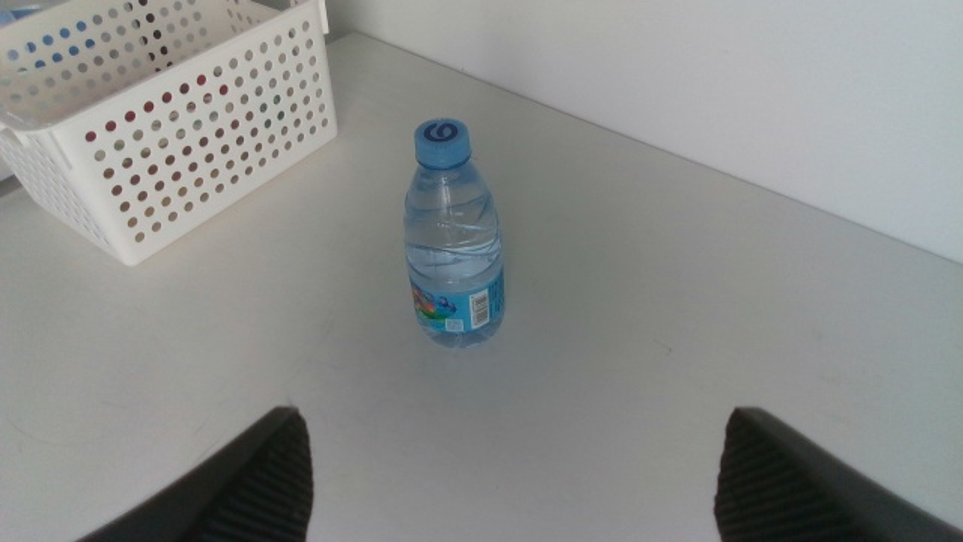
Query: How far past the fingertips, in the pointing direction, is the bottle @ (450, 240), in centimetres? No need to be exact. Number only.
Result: 29
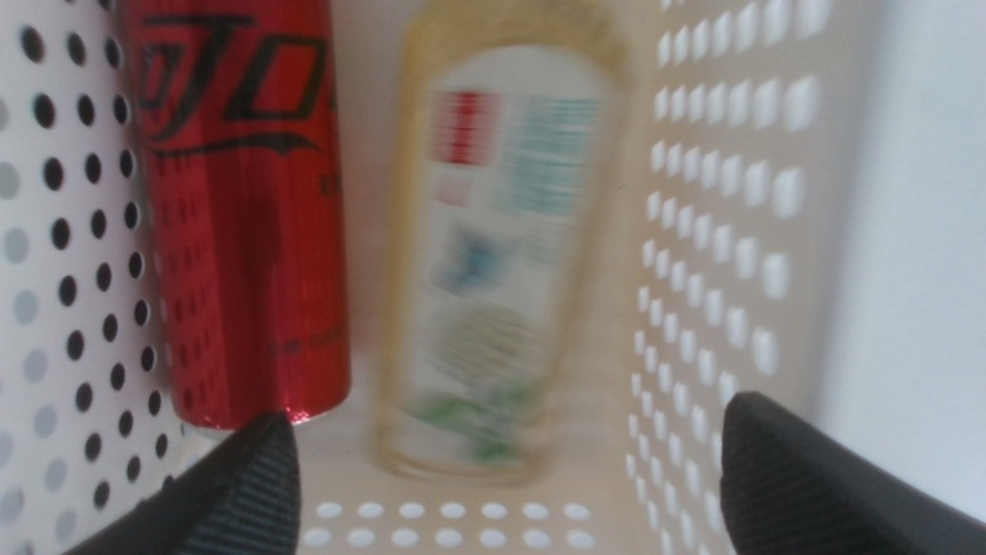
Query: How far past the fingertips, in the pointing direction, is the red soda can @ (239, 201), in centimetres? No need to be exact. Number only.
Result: 9
